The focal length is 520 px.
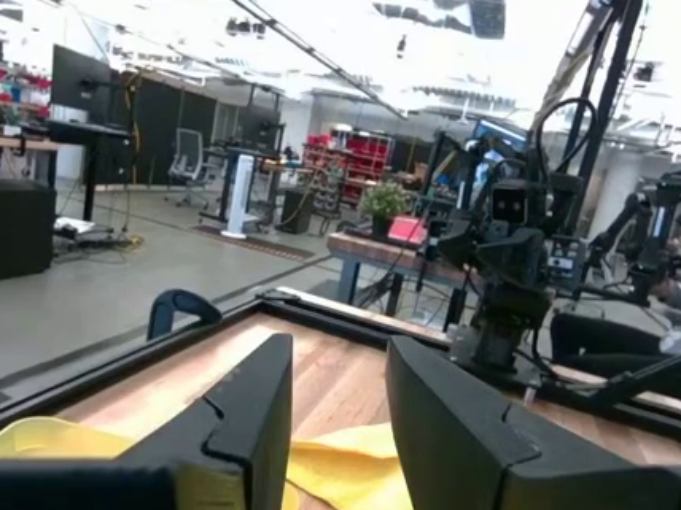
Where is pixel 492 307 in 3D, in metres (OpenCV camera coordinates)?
(0.189, 0.066, 0.661)

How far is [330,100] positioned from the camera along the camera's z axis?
482.8cm

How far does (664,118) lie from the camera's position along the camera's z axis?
13.781ft

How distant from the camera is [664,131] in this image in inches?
166.49

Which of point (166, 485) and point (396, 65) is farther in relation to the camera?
point (396, 65)

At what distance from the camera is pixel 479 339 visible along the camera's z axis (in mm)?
681

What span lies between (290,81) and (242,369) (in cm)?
501.7

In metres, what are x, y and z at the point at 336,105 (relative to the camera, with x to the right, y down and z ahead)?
(-0.047, -1.386, 4.838)

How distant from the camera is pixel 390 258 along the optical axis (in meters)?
1.70

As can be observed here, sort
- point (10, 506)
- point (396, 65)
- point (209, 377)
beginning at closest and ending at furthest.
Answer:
point (10, 506) → point (209, 377) → point (396, 65)

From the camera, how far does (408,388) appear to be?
91mm

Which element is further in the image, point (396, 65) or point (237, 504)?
point (396, 65)

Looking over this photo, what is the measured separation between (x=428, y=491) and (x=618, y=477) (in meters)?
0.04

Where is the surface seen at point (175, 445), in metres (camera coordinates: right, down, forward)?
(-0.019, 0.022, 0.059)

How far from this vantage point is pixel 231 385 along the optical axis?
0.253 feet

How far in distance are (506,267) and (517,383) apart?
0.523 feet

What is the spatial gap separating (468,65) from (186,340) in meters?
4.46

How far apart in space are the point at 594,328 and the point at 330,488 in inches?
77.68

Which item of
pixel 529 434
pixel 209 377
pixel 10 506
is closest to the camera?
pixel 10 506

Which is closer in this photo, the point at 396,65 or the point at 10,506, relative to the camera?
the point at 10,506

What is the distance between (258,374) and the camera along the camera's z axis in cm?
8.2

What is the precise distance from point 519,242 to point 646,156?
14.308ft

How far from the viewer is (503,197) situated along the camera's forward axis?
0.59 meters
